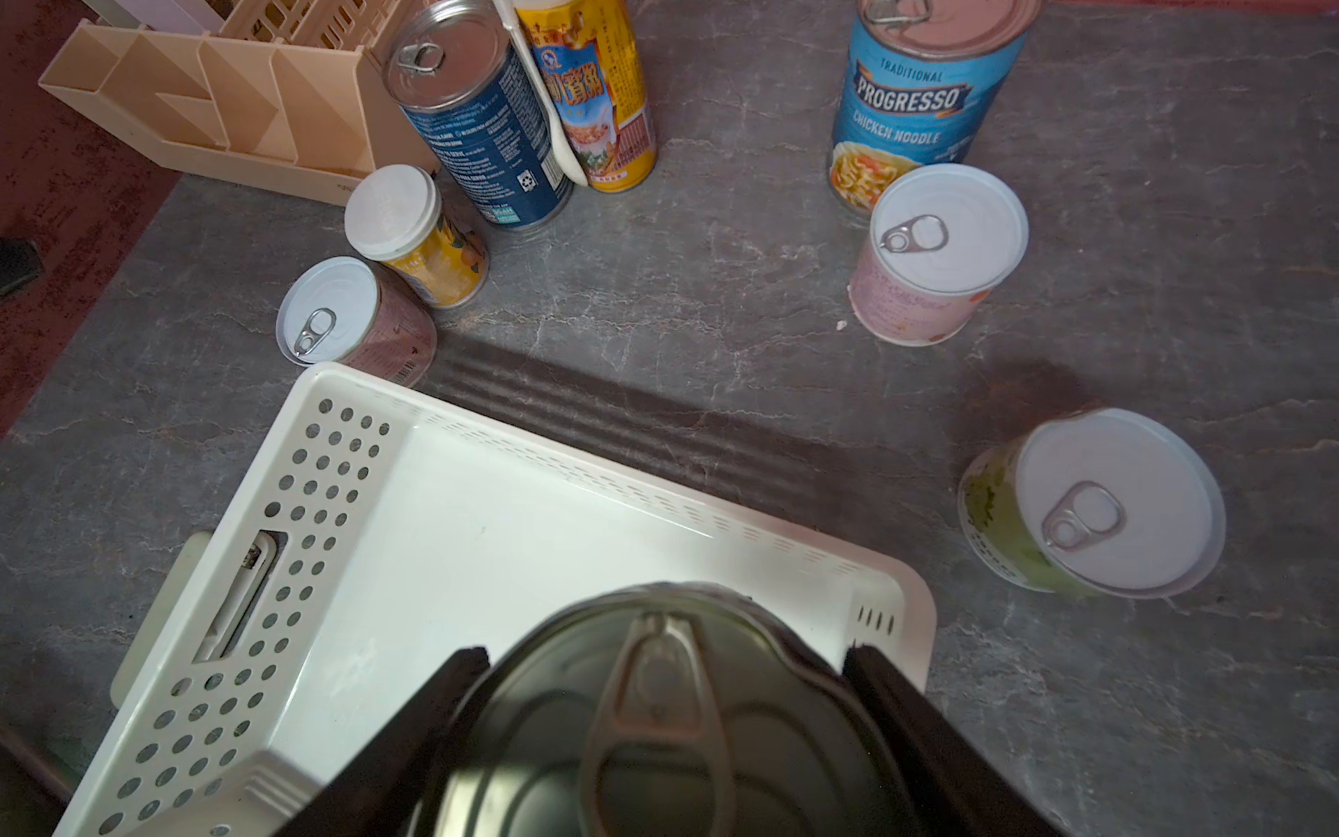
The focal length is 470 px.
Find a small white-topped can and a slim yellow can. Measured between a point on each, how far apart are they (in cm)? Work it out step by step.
Small white-topped can: at (946, 242), depth: about 24.7 cm
Slim yellow can: at (579, 33), depth: about 26.7 cm
Gap in the image plane: about 22.9 cm
Depth gap = 26.7 - 24.7 = 2.0 cm
Distance = sqrt(gap in the image plane^2 + depth gap^2) = sqrt(22.9^2 + 2.0^2) = 23.0 cm
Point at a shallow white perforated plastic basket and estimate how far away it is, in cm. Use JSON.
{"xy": [448, 524], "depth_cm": 31.3}
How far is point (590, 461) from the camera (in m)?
0.224
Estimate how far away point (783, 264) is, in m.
0.328
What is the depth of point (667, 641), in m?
0.072
